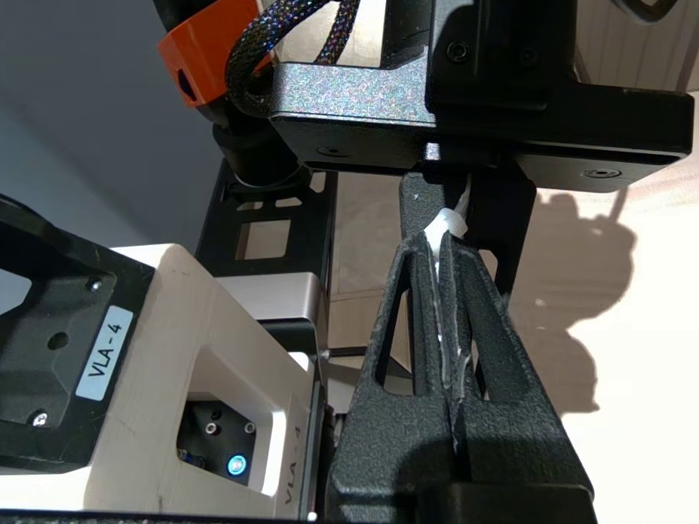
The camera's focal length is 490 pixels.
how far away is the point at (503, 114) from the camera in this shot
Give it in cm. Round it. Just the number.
13
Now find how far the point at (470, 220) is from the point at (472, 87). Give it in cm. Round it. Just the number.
4
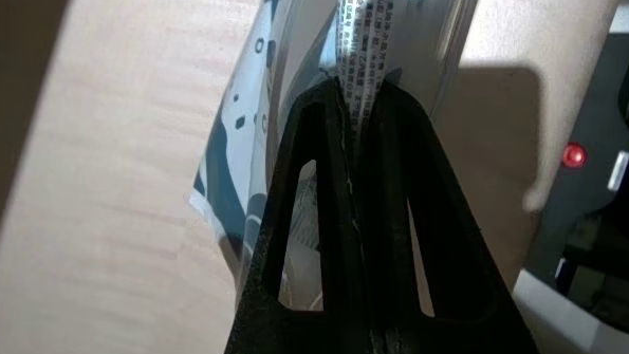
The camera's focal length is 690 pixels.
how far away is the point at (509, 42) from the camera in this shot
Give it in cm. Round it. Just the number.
26
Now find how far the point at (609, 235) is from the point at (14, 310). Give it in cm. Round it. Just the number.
67
